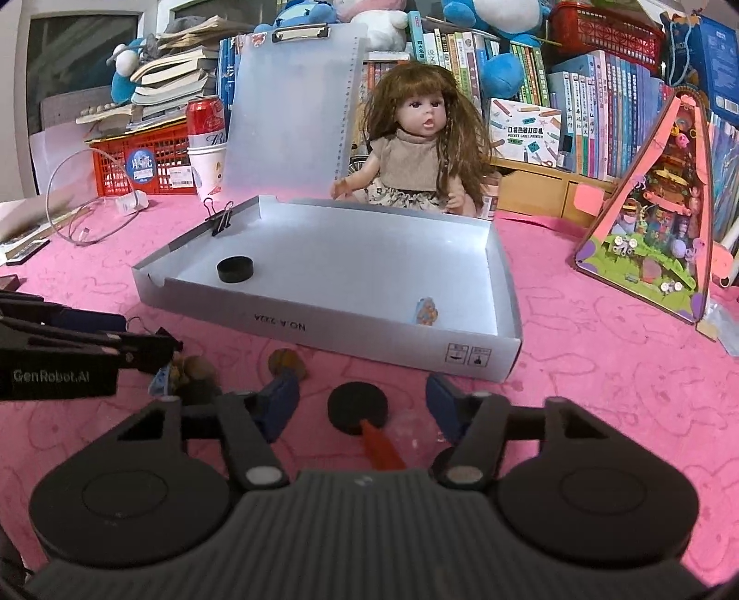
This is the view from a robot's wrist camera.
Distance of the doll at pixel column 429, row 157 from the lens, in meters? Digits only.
0.432

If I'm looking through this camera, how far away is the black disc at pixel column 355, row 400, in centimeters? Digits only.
18.4

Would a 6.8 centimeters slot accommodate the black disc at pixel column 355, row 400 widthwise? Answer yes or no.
yes

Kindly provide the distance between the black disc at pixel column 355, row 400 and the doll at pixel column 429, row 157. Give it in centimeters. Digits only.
35.9

